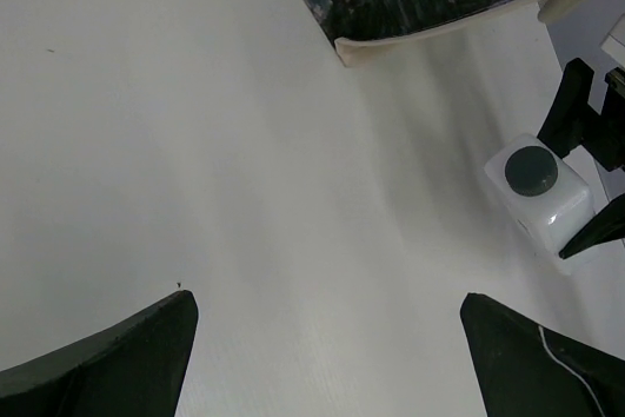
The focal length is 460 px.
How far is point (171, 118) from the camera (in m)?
0.331
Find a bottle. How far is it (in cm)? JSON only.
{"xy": [543, 202], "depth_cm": 35.3}
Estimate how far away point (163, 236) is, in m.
0.309
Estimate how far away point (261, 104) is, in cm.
37.9
